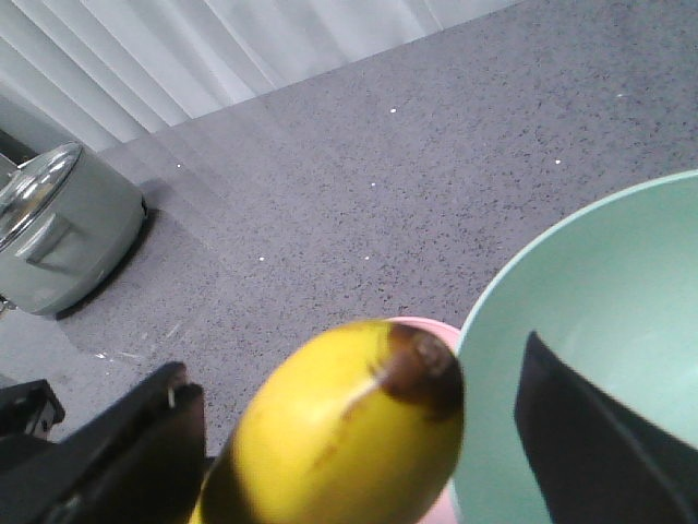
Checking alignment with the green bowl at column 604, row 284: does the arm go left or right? To grasp the green bowl at column 604, row 284, the jaws have to slide right.
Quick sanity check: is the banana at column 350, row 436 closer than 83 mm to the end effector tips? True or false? true
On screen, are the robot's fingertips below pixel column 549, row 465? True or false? False.
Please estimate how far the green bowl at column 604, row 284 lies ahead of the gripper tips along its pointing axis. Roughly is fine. The approach-axis offset between the TCP and the green bowl at column 604, row 284 is 145 mm.
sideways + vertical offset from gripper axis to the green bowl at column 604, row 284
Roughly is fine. The alignment correction needed for the green bowl at column 604, row 284 in the end effector's frame is 123 mm to the right and 38 mm down.
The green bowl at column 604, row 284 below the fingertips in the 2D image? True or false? False.
